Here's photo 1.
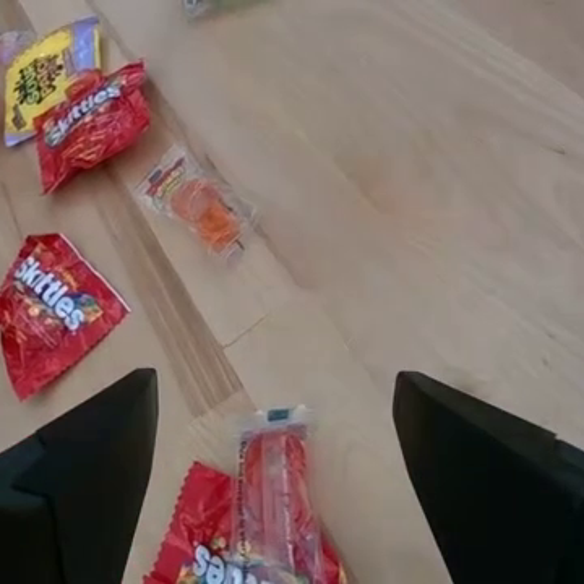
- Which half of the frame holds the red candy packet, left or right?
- left
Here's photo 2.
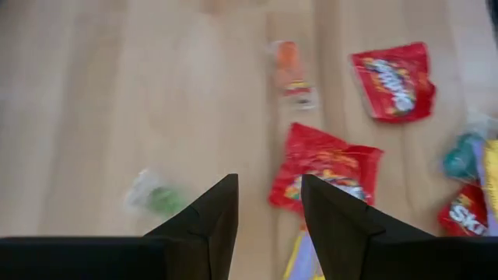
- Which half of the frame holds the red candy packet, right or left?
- right
